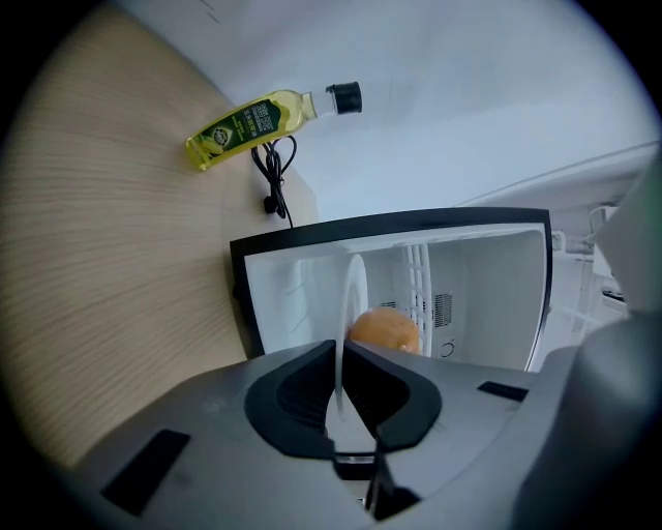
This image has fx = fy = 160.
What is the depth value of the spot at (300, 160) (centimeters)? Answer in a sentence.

The spot at (300, 160) sits 45.2 centimeters from the camera.

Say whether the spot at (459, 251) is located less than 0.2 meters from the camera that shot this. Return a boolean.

false

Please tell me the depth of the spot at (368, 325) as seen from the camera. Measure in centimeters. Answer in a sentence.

The spot at (368, 325) appears at a camera distance of 11.9 centimeters.

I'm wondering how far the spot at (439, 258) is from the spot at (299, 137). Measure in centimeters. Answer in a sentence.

The estimated distance from the spot at (439, 258) to the spot at (299, 137) is 45.7 centimeters.

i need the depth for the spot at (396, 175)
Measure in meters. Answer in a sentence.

The distance from the camera to the spot at (396, 175) is 0.647 meters.

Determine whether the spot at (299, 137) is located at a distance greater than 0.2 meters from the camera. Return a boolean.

true

